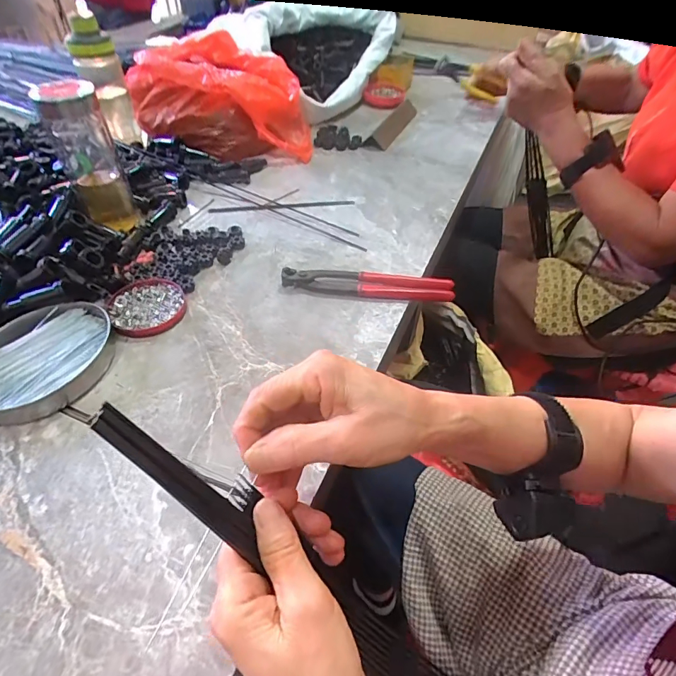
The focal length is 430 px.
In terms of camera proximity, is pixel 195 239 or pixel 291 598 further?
pixel 195 239

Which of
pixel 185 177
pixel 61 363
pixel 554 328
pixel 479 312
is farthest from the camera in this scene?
pixel 479 312

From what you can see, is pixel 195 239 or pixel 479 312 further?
pixel 479 312

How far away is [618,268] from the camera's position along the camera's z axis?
718mm

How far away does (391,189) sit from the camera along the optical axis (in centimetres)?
65.3

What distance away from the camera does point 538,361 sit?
2.767 feet

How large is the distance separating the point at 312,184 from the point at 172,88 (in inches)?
11.43

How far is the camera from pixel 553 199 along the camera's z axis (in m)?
0.79

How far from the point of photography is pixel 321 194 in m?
0.65

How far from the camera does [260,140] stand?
0.71 m

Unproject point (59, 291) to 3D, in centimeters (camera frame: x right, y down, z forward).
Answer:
(-27.8, -4.6, 42.6)

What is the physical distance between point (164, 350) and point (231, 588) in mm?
276

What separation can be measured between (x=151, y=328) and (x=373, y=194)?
387 millimetres

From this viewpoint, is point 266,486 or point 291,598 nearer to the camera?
point 291,598

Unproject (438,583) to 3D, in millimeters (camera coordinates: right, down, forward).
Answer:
(109, 265, 461)

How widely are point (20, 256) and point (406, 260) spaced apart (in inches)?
17.18

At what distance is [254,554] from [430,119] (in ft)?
2.78

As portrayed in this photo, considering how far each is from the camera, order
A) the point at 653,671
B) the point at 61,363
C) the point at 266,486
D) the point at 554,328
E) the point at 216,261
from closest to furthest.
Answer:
1. the point at 266,486
2. the point at 653,671
3. the point at 61,363
4. the point at 216,261
5. the point at 554,328

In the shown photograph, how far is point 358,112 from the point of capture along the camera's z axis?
85.4 cm

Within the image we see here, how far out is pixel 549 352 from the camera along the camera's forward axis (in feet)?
2.58

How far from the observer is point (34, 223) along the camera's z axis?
1.600 feet

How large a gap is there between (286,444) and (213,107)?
24.95 inches

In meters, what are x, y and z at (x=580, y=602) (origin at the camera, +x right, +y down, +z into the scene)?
(0.229, 0.250, 0.403)
